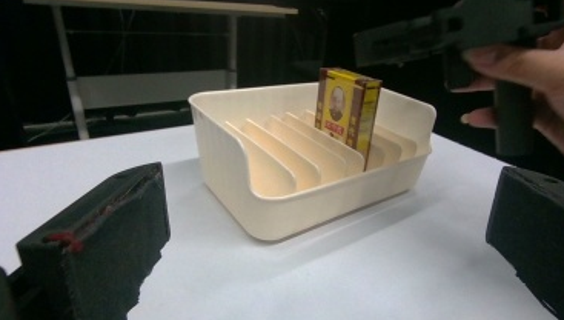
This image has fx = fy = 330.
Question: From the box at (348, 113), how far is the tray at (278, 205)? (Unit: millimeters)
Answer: about 114 mm

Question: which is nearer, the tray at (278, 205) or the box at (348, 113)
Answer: the tray

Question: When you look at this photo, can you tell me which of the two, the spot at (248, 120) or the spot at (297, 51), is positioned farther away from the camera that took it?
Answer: the spot at (297, 51)

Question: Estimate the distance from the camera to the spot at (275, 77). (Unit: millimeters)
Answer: about 2637 mm

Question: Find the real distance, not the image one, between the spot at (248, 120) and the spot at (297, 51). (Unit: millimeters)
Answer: about 2384 mm

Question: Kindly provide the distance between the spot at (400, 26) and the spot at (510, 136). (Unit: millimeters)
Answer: about 116 mm

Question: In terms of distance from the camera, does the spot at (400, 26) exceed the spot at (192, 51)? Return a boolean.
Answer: false

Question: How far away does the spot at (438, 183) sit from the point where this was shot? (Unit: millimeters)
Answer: about 395 mm

